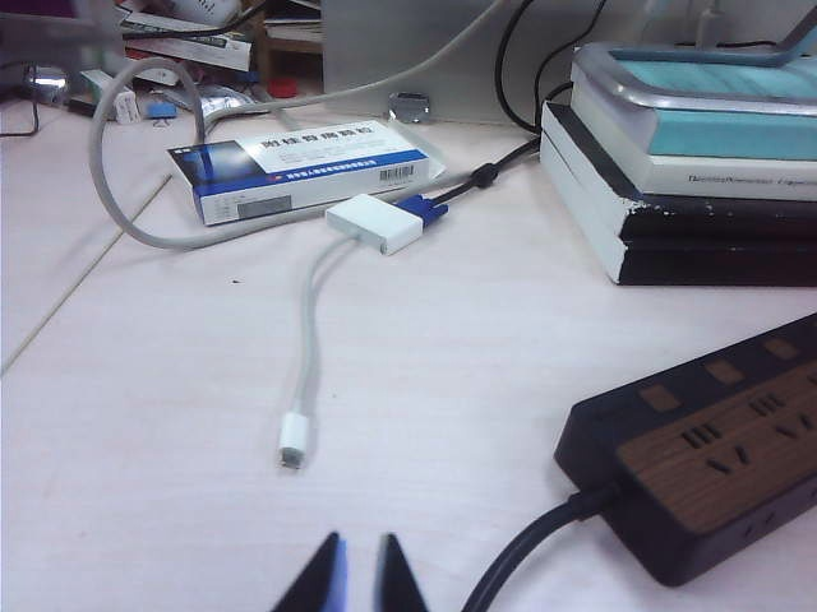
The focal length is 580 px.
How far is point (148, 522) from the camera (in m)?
0.228
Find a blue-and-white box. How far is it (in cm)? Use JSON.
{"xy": [300, 162], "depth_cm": 45.9}
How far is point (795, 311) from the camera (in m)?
0.371
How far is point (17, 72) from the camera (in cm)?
57.7
